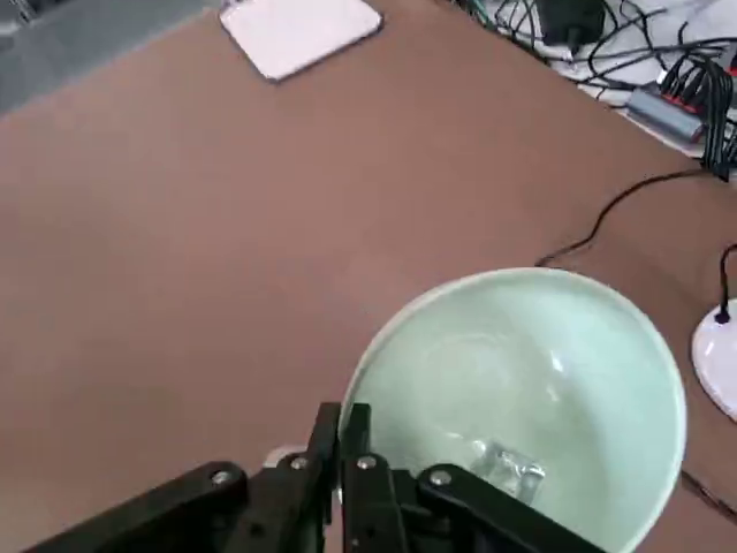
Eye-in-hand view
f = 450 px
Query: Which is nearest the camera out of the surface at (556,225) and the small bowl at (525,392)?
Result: the small bowl at (525,392)
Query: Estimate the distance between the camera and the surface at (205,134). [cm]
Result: about 72.5 centimetres
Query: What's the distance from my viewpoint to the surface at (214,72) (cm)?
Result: about 81.4 centimetres
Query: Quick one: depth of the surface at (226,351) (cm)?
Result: about 50.9 centimetres
